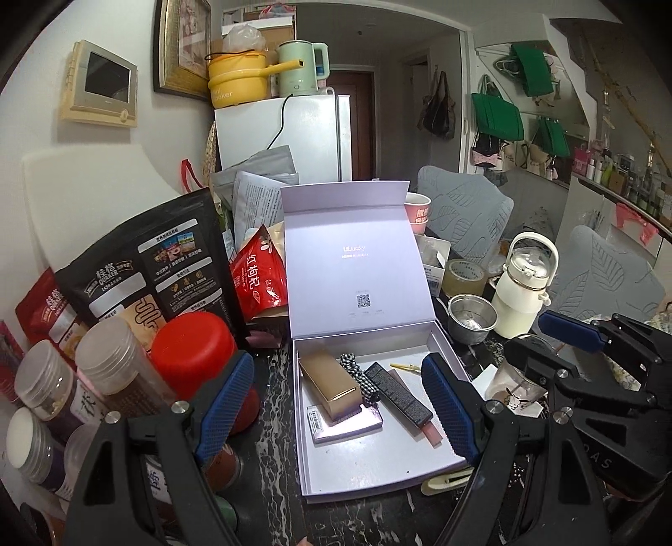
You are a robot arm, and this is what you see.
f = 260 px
<question>For this image, determine the depth of the long black box at 397,391. Use centimetres. Answer in a sentence.</question>
<answer>The z-distance from the camera to the long black box at 397,391 is 31.2 cm.</answer>
<question>For this image, determine the depth of the open lilac gift box at 403,471. Use centimetres. Answer in a sentence.</question>
<answer>The z-distance from the camera to the open lilac gift box at 403,471 is 24.3 cm.</answer>
<question>For this image, determine the depth of the silvery card at 349,424. Use centimetres. Answer in a sentence.</question>
<answer>The z-distance from the camera to the silvery card at 349,424 is 28.9 cm.</answer>
<question>For this image, determine the depth of the gold box at 330,384. Use centimetres. Answer in a sentence.</question>
<answer>The z-distance from the camera to the gold box at 330,384 is 29.9 cm.</answer>
<question>For this image, determine the depth of the red canister at 193,357. Use centimetres. Answer in a sentence.</question>
<answer>The z-distance from the camera to the red canister at 193,357 is 21.9 cm.</answer>
<question>For this image, determine the depth of the point at 538,240. Use centimetres. Answer in a sentence.</question>
<answer>The z-distance from the camera to the point at 538,240 is 31.4 cm.</answer>
